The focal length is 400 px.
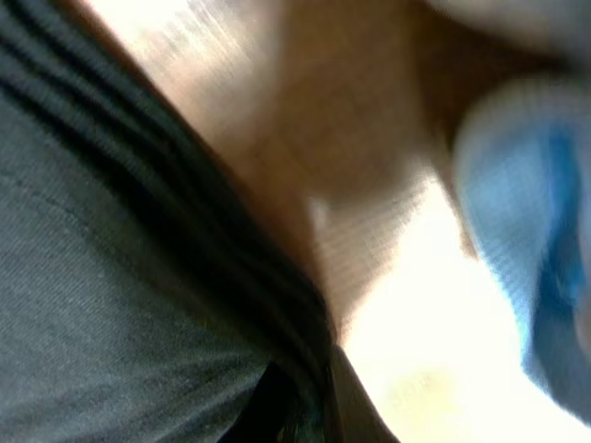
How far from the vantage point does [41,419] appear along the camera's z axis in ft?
0.397

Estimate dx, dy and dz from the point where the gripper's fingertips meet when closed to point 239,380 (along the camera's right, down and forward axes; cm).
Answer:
(-1.7, 0.6, 0.7)

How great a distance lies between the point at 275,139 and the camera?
7.4cm

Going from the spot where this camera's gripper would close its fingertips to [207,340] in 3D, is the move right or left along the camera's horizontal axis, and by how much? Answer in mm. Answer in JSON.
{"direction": "left", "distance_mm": 24}

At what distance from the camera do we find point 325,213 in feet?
0.262

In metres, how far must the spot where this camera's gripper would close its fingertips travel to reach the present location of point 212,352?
0.024

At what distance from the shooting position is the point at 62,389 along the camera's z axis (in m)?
0.114

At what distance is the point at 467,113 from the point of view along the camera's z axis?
0.227ft

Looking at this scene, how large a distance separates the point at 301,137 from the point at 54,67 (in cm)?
4.3

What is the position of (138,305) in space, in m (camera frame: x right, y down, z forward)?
(-0.037, 0.020, 0.096)

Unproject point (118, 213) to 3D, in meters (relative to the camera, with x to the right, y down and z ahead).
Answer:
(-0.035, -0.002, 0.081)

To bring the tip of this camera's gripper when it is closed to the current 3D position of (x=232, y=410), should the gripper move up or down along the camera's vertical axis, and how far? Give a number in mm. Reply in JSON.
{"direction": "down", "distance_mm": 18}

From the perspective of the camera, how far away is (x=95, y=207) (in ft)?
0.267

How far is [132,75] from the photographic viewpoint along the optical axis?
0.068m

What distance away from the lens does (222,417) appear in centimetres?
11.2

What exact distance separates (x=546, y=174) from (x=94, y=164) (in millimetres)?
85

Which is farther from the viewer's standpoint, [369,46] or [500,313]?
[500,313]

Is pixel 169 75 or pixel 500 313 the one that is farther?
pixel 500 313

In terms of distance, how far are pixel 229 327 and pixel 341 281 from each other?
29mm

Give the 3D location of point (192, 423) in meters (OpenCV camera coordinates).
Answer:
(-0.030, 0.058, 0.116)

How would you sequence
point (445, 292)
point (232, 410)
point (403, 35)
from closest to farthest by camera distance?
point (403, 35) < point (445, 292) < point (232, 410)

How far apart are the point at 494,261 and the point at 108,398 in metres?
0.109

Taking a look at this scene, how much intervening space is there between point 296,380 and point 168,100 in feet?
0.185

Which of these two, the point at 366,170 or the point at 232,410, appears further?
the point at 232,410

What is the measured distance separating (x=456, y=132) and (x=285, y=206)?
35 millimetres

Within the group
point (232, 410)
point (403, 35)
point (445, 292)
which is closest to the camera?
point (403, 35)

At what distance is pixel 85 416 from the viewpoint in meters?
0.120
